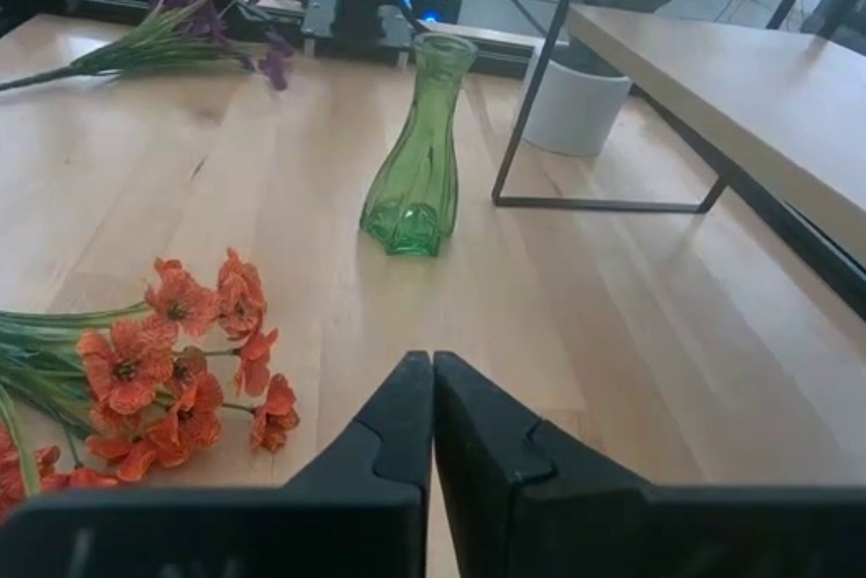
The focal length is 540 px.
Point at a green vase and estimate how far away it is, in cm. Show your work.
Pixel: (413, 195)
Opposite edges: (398, 252), (459, 38)
Size in pixels = √((459 - 398)² + (252 - 38)²) = 223 px
True size ≈ 13.3 cm
Depth = focal length · true size / size in pixels = 540 · 13.3 / 223 = 32.2 cm
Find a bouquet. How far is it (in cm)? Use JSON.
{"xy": [98, 367], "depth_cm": 19.8}
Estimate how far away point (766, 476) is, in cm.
26.7
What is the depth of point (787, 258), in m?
0.43
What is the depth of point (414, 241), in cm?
35.4
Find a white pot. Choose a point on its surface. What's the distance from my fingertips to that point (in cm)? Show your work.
Where the fingertips would meet: pixel (440, 382), depth ≈ 10.9 cm
White pot: pixel (578, 103), depth ≈ 47.7 cm
Forward = object depth - fingertip depth = 47.7 - 10.9 = 36.8 cm
Right of the fingertips ≈ 15.9 cm
Down from the fingertips ≈ -18.6 cm
Straight-line distance = √(forward² + right² + down²) = √(36.8² + 15.9² + (-18.6)²) = 44.2 cm
